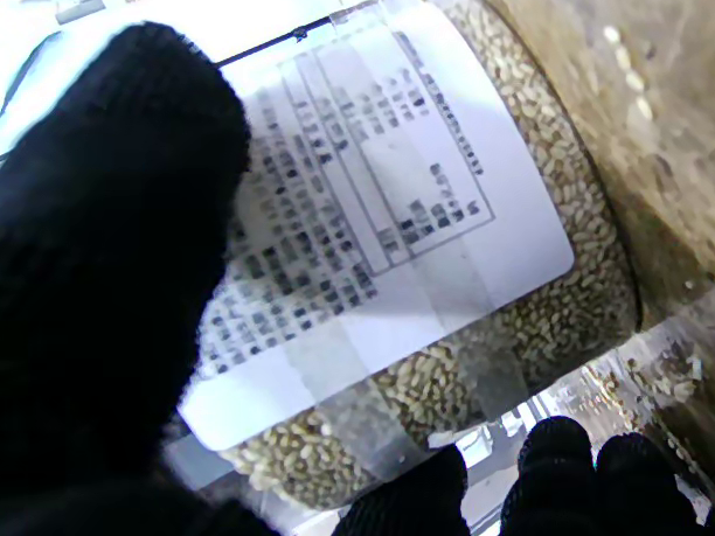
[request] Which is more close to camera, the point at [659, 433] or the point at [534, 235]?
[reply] The point at [534, 235]
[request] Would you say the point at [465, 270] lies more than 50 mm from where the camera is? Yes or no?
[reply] Yes
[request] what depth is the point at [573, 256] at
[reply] Approximately 90 mm
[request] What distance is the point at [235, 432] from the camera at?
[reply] Approximately 97 mm
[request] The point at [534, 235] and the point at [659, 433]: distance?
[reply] Approximately 79 mm
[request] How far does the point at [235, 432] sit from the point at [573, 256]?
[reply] Approximately 54 mm
